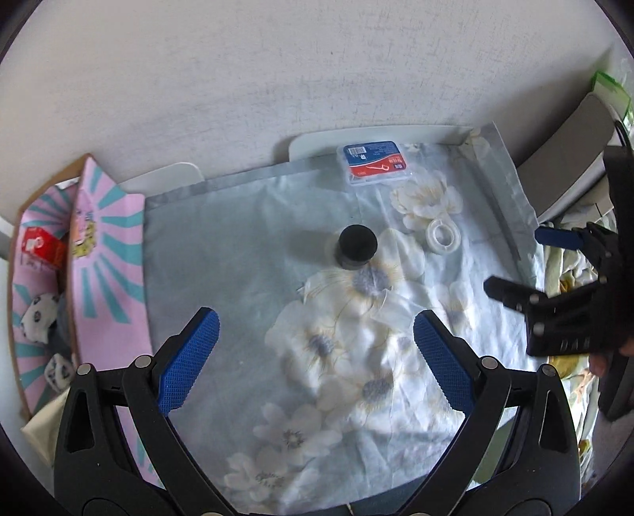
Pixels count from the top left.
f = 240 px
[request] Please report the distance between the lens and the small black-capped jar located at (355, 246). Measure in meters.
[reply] Looks like 0.213m.
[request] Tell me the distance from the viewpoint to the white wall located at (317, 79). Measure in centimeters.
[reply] That's 16.5cm.
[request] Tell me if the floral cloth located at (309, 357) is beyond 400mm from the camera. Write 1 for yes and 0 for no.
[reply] 0
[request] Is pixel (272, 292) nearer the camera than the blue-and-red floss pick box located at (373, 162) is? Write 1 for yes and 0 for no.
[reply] 1
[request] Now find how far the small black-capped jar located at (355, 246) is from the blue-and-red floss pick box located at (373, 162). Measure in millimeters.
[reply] Around 108mm, point to point.
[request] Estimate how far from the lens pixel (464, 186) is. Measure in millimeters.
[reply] Somewhere near 272mm.
